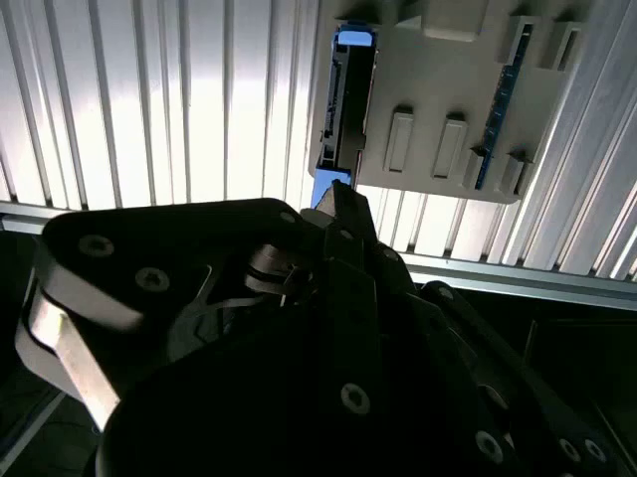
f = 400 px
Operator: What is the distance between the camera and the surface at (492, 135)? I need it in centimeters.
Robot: Approximately 31.1cm.
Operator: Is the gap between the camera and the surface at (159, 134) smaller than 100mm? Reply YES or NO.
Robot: NO.
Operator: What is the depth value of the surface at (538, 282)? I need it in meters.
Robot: Approximately 0.411m.
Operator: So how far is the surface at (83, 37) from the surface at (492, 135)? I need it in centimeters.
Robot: Approximately 33.4cm.
